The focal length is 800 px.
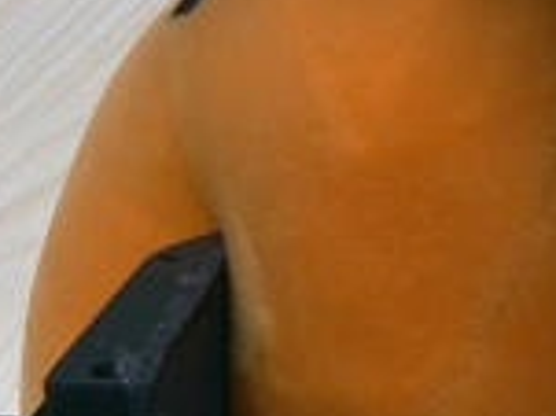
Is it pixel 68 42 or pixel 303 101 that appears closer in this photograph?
pixel 303 101

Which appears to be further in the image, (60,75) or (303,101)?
(60,75)

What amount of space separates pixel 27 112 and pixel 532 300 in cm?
23.4

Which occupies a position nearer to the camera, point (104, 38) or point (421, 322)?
point (421, 322)

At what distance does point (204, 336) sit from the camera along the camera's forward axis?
0.077m

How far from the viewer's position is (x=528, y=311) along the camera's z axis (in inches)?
2.72

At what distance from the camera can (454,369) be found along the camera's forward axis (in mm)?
70

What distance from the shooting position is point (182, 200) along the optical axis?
0.294ft

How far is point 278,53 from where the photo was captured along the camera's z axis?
0.078 metres

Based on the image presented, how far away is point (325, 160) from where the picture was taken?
0.240ft

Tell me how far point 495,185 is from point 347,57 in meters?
0.018

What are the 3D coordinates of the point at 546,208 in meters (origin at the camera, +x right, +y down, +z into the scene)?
(0.024, 0.000, 0.069)

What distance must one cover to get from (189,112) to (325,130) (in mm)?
19

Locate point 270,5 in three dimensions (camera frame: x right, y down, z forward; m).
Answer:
(0.000, -0.020, 0.081)

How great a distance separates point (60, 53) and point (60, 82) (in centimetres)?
1.8

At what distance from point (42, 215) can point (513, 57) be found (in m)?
0.190

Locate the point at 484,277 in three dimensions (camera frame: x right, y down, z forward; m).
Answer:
(0.018, 0.006, 0.069)

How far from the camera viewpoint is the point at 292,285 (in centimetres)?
7.6

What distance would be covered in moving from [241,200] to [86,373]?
0.023 m

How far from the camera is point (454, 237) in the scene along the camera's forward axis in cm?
7.0

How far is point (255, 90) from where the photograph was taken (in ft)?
0.259
